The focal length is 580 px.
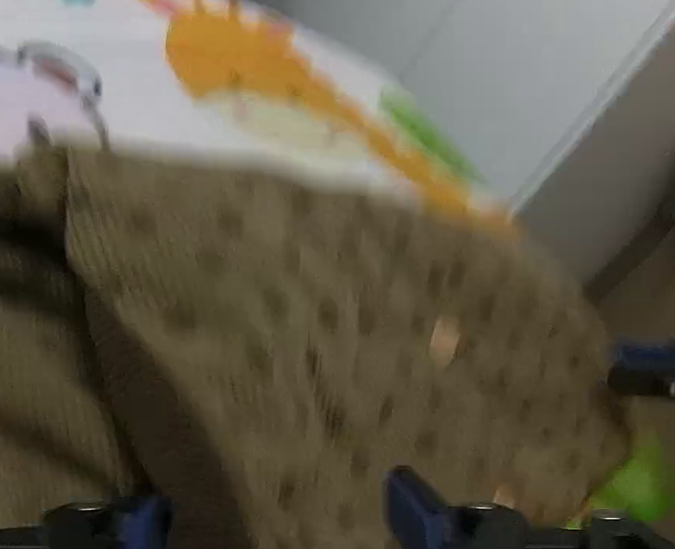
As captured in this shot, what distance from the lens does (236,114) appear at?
0.436m

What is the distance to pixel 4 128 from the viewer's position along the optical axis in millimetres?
284

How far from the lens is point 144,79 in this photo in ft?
1.327

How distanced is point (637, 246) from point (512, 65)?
1.849 ft

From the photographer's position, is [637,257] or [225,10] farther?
[637,257]

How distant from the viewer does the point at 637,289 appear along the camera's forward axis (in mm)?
1259

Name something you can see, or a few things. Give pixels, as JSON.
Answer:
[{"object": "brown dotted knit garment", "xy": [280, 322]}]

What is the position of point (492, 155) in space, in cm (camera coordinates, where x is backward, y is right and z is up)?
(-101.2, 27.7, 21.6)

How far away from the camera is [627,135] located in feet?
3.072

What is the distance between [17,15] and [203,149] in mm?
203

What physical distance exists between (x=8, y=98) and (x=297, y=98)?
0.877ft

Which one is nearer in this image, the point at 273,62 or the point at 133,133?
the point at 133,133

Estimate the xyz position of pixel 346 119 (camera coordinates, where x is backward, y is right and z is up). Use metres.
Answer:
(-0.535, 0.010, 0.145)

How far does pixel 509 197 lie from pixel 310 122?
594mm

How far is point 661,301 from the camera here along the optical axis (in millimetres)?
1210

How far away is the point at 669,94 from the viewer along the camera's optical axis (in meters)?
0.889

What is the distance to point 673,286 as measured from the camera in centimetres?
119.2

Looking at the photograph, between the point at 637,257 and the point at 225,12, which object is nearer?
the point at 225,12
